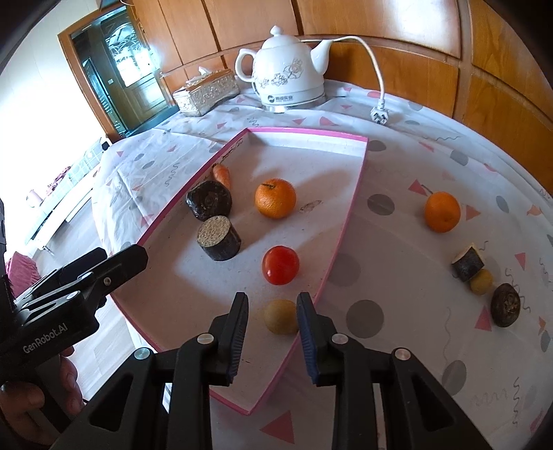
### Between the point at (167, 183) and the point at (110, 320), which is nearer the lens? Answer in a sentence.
That would be the point at (167, 183).

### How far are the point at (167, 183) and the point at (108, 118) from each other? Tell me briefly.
Roughly 100 in.

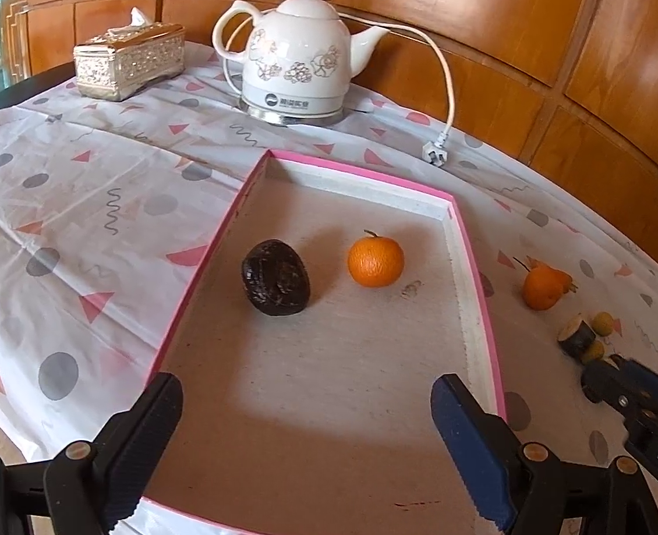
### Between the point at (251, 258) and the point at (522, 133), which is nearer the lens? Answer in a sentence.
That would be the point at (251, 258).

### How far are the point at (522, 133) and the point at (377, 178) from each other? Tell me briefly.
Roughly 12 in.

